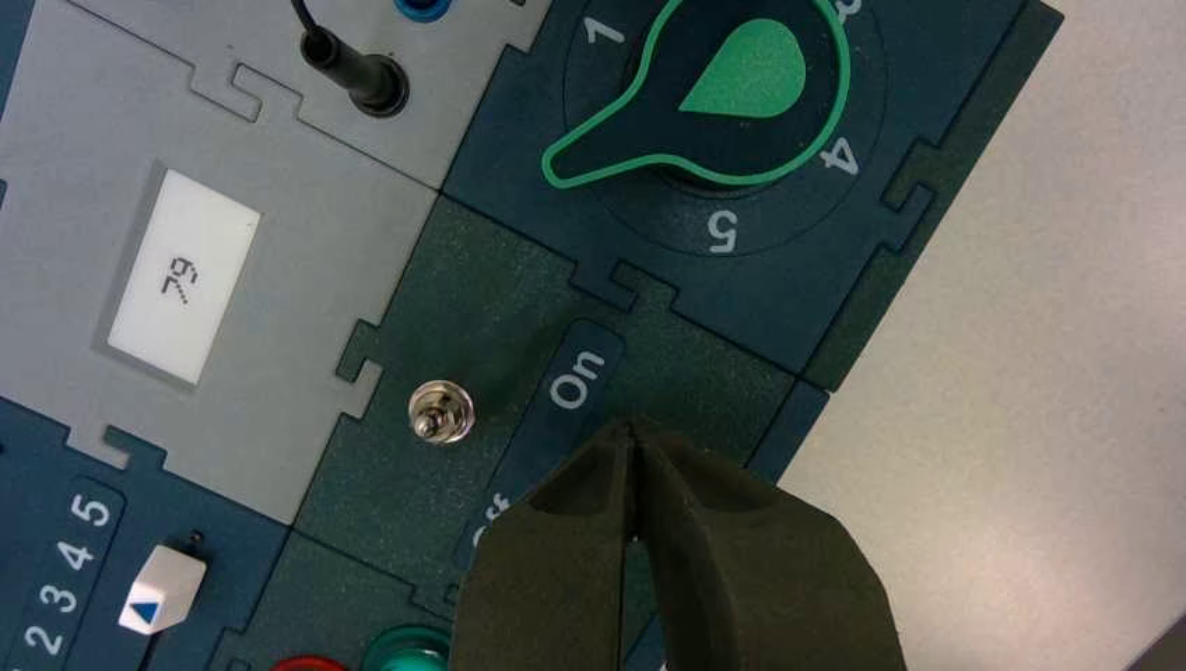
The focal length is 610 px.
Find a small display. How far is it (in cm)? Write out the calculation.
Position in the image: (183, 277)
Opposite edges: (132, 260), (230, 295)
Apparent size = √((230 − 132)² + (295 − 260)²) = 104 px
Actual size ≈ 2.6 cm
Distance from the camera = focal length × actual size ÷ apparent size = 610 × 2.6 ÷ 104 = 15.2 cm
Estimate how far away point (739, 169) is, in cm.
12.4
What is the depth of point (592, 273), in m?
0.15
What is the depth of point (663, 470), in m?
0.11
